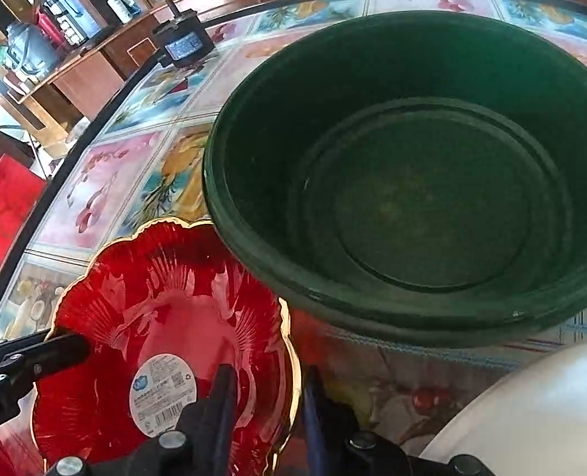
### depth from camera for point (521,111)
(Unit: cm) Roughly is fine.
15 centimetres

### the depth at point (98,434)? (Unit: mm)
137 millimetres

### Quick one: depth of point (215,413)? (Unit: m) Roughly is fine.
0.08 metres

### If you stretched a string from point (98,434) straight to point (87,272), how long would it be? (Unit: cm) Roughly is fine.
9 centimetres

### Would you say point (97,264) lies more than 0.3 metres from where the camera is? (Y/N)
N

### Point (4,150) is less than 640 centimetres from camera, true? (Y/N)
Y

